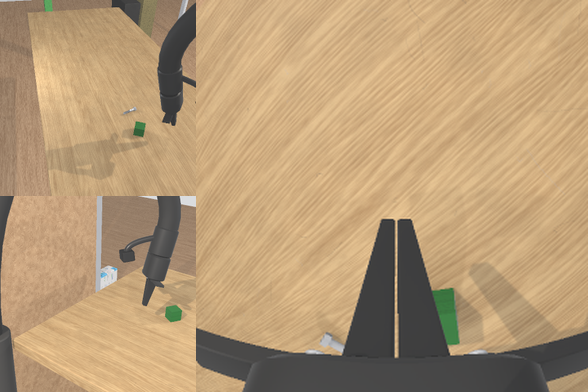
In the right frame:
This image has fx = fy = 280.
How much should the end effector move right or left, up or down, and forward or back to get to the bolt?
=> left by 5.6 centimeters, down by 15.1 centimeters, forward by 2.4 centimeters
